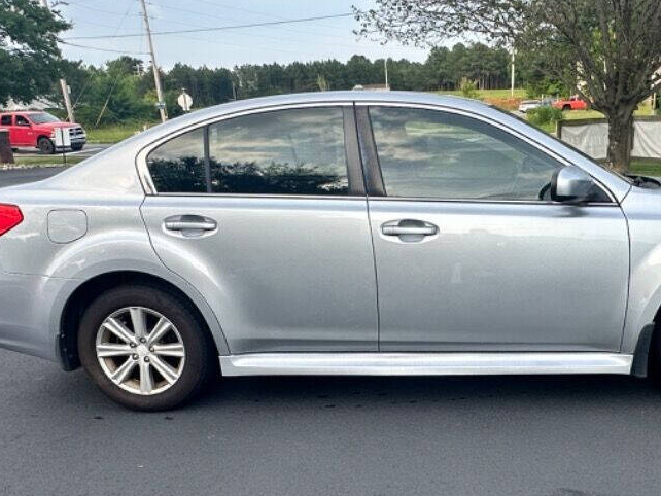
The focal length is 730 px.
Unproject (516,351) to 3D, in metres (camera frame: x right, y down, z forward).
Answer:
(0.99, 0.55, 3.80)

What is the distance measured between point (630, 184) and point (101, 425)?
3.16 m

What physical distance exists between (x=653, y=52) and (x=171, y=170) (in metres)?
12.6

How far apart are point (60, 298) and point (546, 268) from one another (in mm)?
2634

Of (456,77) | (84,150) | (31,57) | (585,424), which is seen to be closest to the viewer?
(585,424)

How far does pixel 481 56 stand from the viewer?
1774 centimetres

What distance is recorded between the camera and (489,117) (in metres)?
3.97

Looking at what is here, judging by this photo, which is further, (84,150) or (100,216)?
(84,150)

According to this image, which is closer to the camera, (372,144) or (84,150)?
(372,144)

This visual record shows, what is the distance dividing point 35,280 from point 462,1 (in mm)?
12771

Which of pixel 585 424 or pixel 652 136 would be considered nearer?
pixel 585 424

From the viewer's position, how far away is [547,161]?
12.6 feet

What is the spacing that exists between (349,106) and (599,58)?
498 inches

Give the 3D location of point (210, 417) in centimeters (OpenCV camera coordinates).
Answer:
(-65, 94, 413)

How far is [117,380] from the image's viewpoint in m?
4.27

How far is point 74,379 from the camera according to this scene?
4930 millimetres

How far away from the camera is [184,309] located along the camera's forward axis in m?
4.13

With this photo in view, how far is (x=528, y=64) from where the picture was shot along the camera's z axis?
15.8 m

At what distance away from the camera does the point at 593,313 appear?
366 centimetres

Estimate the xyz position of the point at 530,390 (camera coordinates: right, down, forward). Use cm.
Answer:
(116, 83, 411)

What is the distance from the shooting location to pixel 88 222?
13.7 feet

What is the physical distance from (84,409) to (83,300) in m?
0.64

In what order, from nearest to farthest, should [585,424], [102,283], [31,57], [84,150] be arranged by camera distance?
[585,424]
[102,283]
[31,57]
[84,150]
